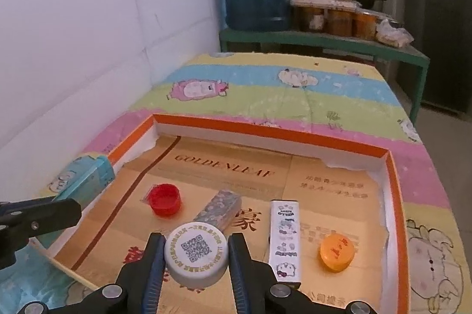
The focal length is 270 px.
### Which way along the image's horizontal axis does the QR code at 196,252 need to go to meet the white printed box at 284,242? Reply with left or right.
right

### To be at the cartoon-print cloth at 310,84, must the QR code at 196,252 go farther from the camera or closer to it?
farther

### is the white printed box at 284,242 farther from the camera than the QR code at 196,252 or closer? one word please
farther

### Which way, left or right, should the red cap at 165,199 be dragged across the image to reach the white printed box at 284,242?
right

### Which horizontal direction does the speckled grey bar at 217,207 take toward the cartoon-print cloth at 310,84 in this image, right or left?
right

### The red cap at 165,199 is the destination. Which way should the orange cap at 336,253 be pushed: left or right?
left

